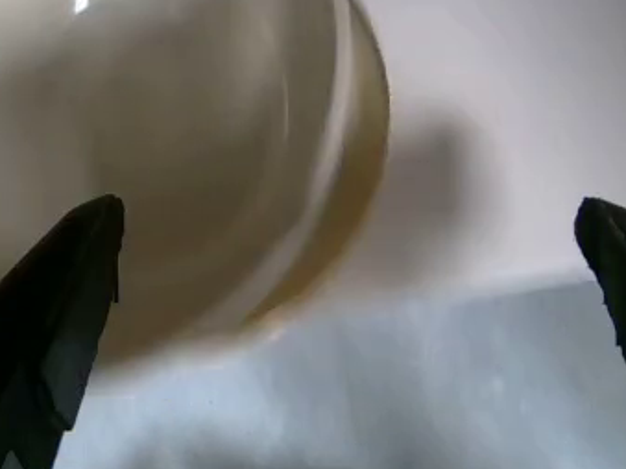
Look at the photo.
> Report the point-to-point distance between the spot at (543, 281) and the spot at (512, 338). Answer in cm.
42.5 cm
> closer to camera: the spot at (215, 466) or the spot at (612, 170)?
The spot at (612, 170)
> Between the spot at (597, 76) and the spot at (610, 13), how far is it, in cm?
2.1 cm
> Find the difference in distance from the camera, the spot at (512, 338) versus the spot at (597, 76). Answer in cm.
39.5 cm
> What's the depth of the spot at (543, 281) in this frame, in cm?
19.1 cm
